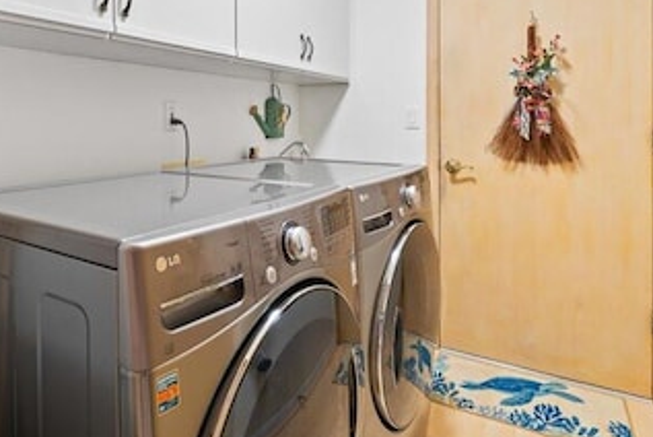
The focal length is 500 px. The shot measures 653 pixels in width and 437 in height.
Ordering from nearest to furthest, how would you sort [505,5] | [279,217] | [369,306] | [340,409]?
1. [279,217]
2. [340,409]
3. [369,306]
4. [505,5]

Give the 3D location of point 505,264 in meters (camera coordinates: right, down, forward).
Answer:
(0.80, 0.18, 2.59)

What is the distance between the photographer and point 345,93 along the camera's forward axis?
2.75 m

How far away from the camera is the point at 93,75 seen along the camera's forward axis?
157cm

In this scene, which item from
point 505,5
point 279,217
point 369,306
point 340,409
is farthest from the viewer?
point 505,5

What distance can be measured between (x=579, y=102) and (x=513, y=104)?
25 centimetres

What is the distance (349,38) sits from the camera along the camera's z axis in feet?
8.74

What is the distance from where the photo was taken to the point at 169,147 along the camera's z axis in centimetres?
193

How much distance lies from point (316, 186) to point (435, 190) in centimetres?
141

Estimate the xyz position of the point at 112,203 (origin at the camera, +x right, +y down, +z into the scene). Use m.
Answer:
(-0.48, -0.04, 1.08)

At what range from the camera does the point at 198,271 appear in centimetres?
81

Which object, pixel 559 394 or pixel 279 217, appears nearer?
pixel 279 217

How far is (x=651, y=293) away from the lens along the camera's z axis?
2.37m

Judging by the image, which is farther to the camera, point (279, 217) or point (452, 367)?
point (452, 367)

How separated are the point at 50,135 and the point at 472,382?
6.74ft

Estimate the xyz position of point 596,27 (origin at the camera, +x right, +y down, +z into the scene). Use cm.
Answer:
(113, -84, 226)

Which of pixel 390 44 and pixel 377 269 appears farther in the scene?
pixel 390 44

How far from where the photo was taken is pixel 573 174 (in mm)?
2411

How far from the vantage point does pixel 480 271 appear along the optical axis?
2636mm

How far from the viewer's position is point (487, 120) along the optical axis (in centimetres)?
249

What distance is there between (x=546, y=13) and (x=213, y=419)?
2.25 meters

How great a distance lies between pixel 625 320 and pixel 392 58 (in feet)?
5.00

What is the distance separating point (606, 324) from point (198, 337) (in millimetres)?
2154
